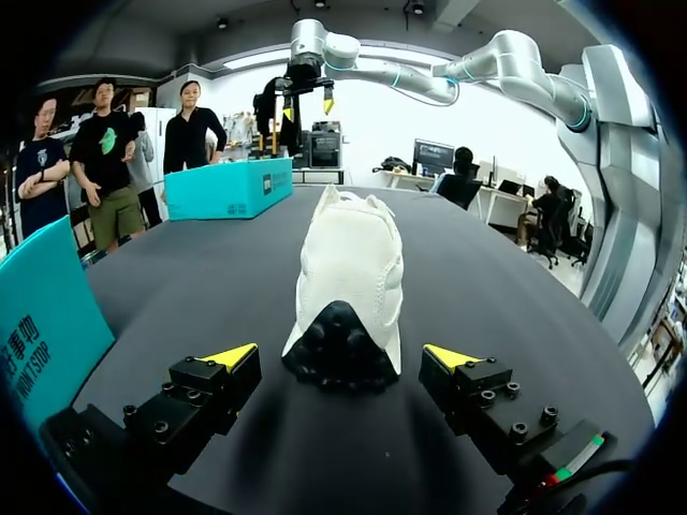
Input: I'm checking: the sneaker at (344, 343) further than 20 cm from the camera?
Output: No.
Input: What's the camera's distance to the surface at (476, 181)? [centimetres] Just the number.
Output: 178
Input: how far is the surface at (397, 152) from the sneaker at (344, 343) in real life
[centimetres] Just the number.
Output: 326
